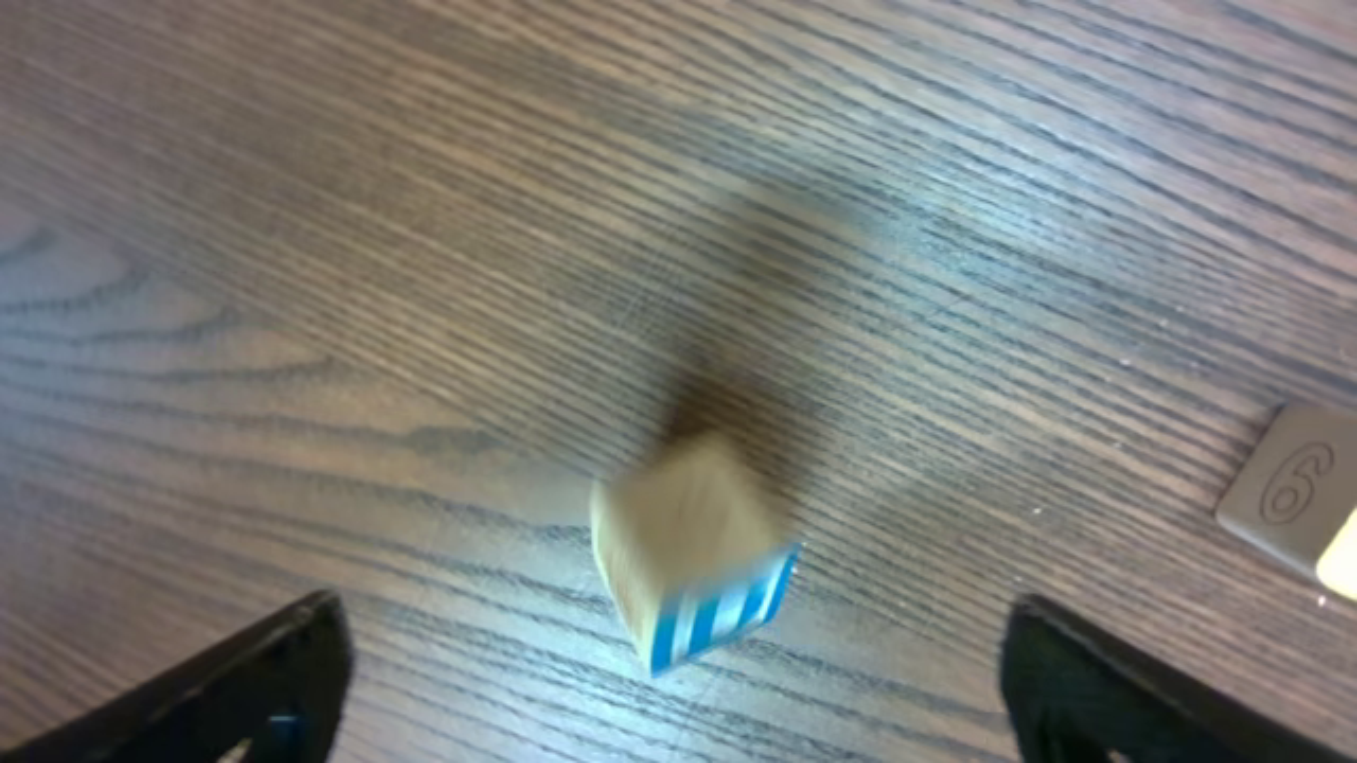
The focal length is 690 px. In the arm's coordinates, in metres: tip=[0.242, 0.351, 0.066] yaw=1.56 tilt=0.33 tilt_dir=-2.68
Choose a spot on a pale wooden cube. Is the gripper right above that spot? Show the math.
Pale wooden cube: pixel (694, 552)
Going straight down, the gripper lands at: (702, 535)
Error right in the image ≈ -0.002 m
Error up in the image ≈ -0.003 m
Image right, in the arm's axes = (cos(yaw), sin(yaw)) = (cos(1.56), sin(1.56)) = (0.011, 1.000)
Image up, in the arm's axes = (-sin(yaw), cos(yaw)) = (-1.000, 0.011)
Move = error right * image right + error up * image up = -0.002 * (0.011, 1.000) + (-0.003) * (-1.000, 0.011) = (0.003, -0.002) m
Target = tip + move = (0.242, 0.351) + (0.003, -0.002) = (0.245, 0.349) m
Distance to move = sqrt(0.003^2 + (-0.002)^2) = 0.004 m
Lined up (within 0.02 m)? 0.004 < 0.02, so yes
